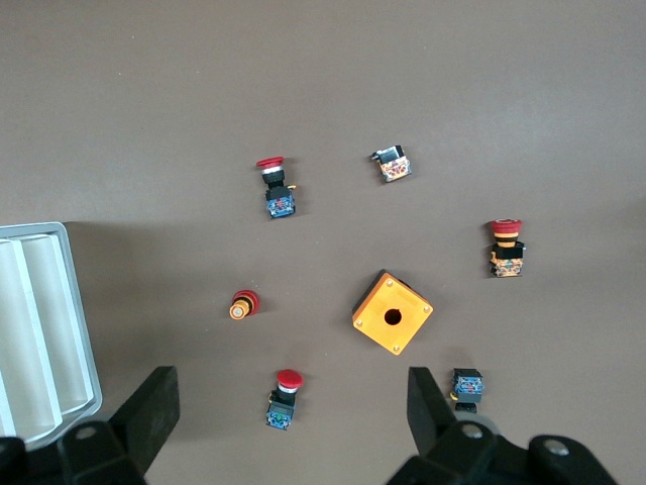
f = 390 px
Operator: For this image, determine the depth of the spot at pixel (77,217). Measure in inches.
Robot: It's roughly 22 in from the lens.
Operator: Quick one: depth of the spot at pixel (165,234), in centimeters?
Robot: About 55 cm from the camera.
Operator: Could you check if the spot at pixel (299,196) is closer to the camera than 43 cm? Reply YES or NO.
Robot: NO
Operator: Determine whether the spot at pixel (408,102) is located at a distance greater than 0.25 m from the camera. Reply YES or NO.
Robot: YES
